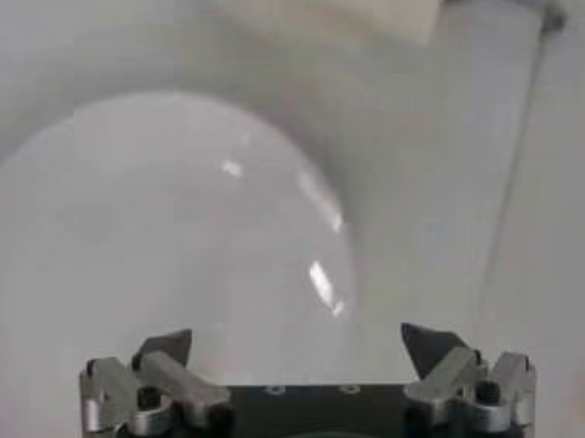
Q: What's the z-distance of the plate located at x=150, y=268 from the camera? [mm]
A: 404 millimetres
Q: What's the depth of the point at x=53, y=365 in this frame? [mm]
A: 376 millimetres
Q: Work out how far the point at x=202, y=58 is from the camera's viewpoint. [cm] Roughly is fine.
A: 42 centimetres
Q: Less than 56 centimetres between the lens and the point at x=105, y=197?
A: yes
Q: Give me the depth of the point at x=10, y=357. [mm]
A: 362 millimetres
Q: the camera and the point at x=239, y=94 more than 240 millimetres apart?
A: yes
